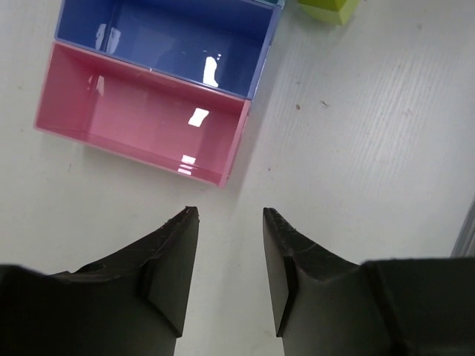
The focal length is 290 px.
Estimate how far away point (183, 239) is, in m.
0.12
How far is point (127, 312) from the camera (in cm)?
6.1
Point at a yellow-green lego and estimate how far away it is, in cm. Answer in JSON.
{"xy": [334, 11], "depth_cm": 25.9}
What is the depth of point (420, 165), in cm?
30.2
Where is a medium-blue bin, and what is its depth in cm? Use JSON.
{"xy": [211, 44], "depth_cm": 29.2}
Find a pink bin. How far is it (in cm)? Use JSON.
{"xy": [175, 125], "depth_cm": 30.2}
